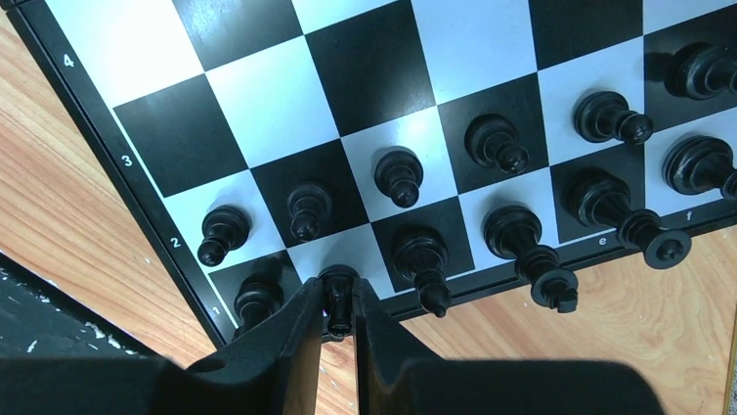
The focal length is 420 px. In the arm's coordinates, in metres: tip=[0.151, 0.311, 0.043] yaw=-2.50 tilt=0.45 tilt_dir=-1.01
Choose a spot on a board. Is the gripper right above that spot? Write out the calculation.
Board: pixel (236, 100)
Going straight down, the gripper lands at: (338, 287)
Error right in the image ≈ -0.030 m
Error up in the image ≈ 0.064 m
Image right, in the arm's axes = (cos(yaw), sin(yaw)) = (cos(-2.50), sin(-2.50)) = (-0.801, -0.598)
Image up, in the arm's axes = (-sin(yaw), cos(yaw)) = (0.598, -0.801)
Move = error right × image right + error up × image up = -0.030 × (-0.801, -0.598) + 0.064 × (0.598, -0.801) = (0.062, -0.033) m
New position = tip + move = (0.151, 0.311) + (0.062, -0.033) = (0.213, 0.278) m
Distance to move = √(0.062² + (-0.033)²) = 0.070 m
Lined up (within 0.02 m)? 0.070 ≥ 0.02, so no
